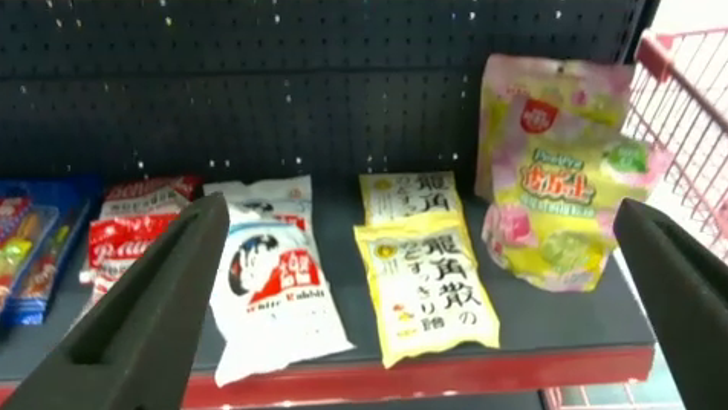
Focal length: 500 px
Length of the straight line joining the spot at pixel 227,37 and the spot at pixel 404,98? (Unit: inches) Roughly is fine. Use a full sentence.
distance from the spot at pixel 227,37 to the spot at pixel 404,98 is roughly 8 inches
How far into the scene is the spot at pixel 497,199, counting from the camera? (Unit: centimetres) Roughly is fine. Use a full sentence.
The camera sees the spot at pixel 497,199 at a depth of 55 centimetres.
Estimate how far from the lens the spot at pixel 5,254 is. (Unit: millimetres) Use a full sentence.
The distance between the lens and the spot at pixel 5,254 is 570 millimetres.
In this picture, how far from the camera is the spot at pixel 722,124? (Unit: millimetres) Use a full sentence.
In camera coordinates, the spot at pixel 722,124 has a depth of 414 millimetres.
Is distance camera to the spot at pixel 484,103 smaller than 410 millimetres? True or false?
False.
